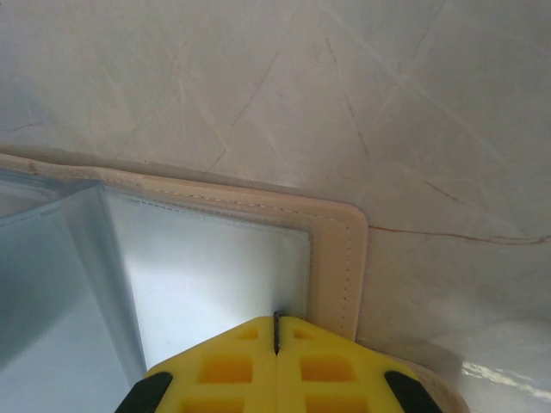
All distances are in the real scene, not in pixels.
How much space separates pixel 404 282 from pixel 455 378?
30 millimetres

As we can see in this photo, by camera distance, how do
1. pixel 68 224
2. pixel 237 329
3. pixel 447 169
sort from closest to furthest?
pixel 447 169, pixel 237 329, pixel 68 224

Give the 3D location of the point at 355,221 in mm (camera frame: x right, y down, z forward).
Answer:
(18, 3, 73)

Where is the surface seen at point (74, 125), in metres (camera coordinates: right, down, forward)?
(-0.056, -0.023, 0.095)

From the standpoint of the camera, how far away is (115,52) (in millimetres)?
78

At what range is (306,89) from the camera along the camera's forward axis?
64 mm

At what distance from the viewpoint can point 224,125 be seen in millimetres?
75

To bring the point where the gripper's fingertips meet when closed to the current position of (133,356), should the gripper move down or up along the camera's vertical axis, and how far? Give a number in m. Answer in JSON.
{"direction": "down", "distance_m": 0.022}

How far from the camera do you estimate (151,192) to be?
0.091m

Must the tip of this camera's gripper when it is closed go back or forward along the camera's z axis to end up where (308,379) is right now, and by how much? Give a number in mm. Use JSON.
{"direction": "back", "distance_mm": 22}

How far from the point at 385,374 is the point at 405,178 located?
0.119ft

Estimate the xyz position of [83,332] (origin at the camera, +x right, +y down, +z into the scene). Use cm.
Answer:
(-6.7, 4.5, 12.0)

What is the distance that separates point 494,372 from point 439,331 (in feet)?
0.049

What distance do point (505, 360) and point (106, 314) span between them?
11.9cm

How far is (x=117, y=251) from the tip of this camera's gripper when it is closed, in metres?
0.056

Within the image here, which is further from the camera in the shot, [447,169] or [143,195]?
[143,195]

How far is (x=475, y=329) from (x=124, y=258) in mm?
98

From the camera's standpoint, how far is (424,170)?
0.204 feet

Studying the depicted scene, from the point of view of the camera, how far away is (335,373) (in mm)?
71

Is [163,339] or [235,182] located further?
[163,339]

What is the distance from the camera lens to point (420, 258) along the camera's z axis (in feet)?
0.232

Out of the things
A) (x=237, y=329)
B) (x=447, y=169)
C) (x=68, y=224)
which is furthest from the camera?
(x=68, y=224)

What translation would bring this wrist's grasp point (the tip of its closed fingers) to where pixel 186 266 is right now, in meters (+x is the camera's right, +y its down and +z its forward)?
(-0.026, -0.018, 0.006)

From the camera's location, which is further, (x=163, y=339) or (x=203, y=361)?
(x=163, y=339)

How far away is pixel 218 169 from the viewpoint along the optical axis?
0.081 meters

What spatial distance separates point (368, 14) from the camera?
0.178 ft

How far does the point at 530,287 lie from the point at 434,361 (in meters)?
0.030
